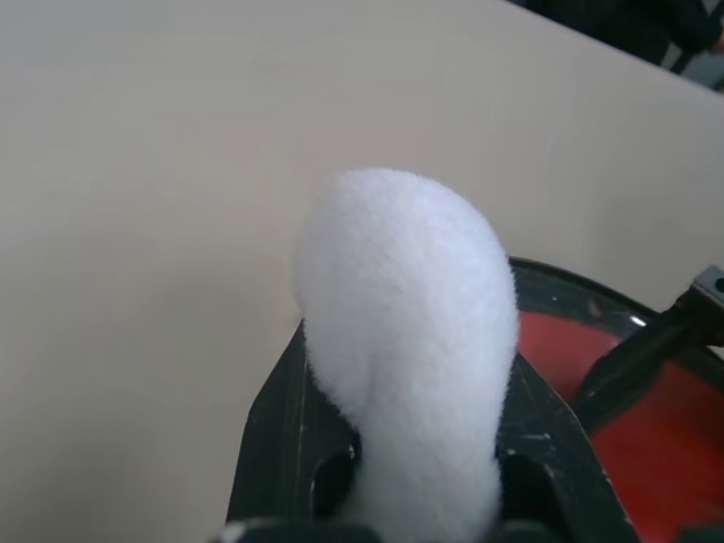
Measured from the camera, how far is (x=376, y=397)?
0.203 feet

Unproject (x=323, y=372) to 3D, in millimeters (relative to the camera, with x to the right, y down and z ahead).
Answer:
(-5, 13, 68)

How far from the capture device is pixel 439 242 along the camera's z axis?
6.2 centimetres

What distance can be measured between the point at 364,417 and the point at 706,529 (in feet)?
0.12

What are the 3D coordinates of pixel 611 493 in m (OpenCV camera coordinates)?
(0.028, 0.025, 0.060)

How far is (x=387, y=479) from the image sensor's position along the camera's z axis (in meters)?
0.06

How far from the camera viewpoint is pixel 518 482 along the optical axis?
0.06 m

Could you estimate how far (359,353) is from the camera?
0.208ft

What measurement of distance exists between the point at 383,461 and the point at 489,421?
13 mm

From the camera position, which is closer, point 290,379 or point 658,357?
point 290,379

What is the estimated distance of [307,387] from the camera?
70 mm

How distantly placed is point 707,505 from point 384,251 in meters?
0.17

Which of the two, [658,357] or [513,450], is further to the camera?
[658,357]

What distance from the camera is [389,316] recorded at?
61mm

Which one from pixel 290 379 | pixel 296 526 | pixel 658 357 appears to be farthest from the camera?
pixel 658 357

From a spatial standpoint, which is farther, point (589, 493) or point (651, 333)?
point (651, 333)

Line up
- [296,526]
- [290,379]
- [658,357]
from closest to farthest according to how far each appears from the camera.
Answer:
1. [296,526]
2. [290,379]
3. [658,357]

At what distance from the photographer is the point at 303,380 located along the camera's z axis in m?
0.07

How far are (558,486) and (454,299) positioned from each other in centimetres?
2.4

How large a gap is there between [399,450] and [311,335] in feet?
0.06

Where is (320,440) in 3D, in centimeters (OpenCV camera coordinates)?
(-0.5, 2.0, 6.2)

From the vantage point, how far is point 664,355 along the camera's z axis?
0.17m
